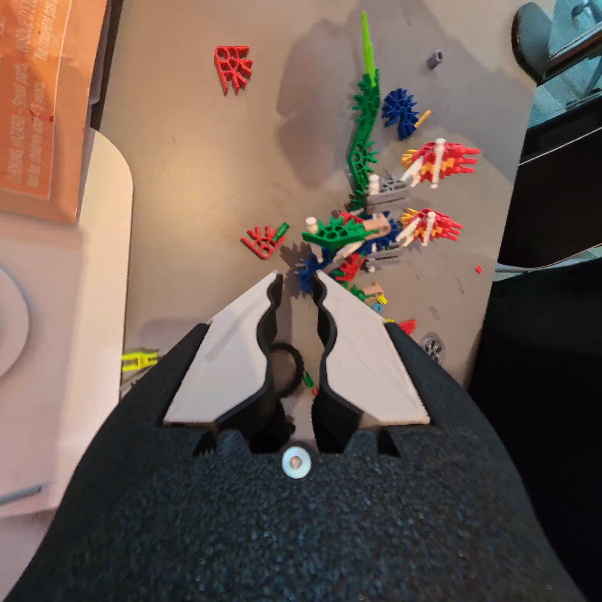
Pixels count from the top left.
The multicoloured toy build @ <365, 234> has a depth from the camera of 14 centimetres.
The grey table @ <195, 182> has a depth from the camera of 17 centimetres.
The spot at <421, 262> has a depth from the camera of 26 centimetres.
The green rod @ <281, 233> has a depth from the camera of 19 centimetres.
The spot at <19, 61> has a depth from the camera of 12 centimetres.
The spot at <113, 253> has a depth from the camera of 15 centimetres.
